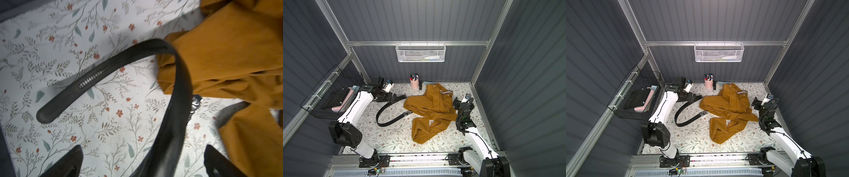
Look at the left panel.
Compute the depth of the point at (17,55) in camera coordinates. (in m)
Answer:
0.306
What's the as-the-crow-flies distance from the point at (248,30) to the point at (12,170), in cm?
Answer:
62.9
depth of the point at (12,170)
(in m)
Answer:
0.292
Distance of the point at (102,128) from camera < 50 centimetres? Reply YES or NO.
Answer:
YES
